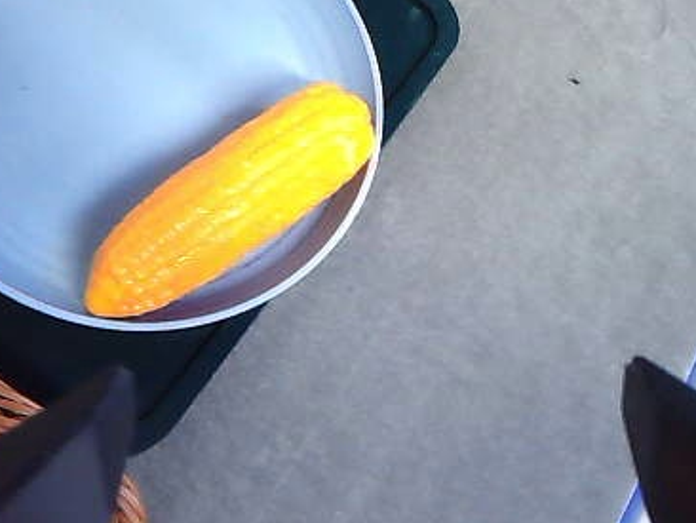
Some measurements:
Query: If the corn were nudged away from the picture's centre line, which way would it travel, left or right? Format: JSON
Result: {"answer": "left"}
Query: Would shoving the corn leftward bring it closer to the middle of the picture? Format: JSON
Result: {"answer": "no"}
